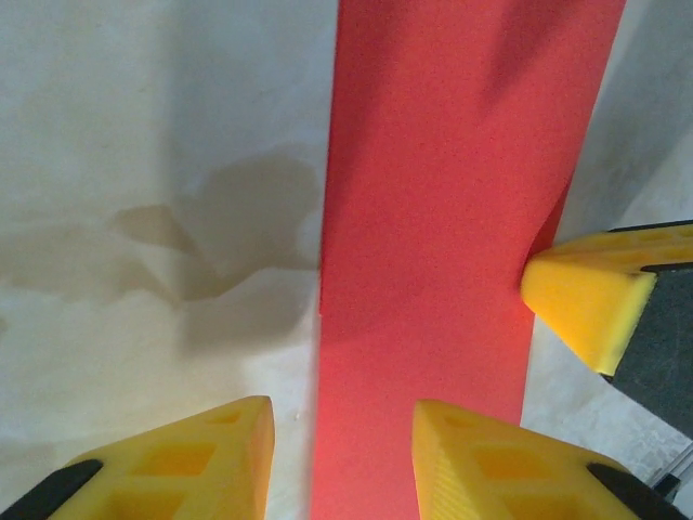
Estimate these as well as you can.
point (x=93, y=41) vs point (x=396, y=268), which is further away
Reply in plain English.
point (x=396, y=268)
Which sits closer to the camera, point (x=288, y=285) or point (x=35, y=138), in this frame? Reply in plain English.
The nearer one is point (x=35, y=138).
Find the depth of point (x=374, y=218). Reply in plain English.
Maybe 0.104 metres.
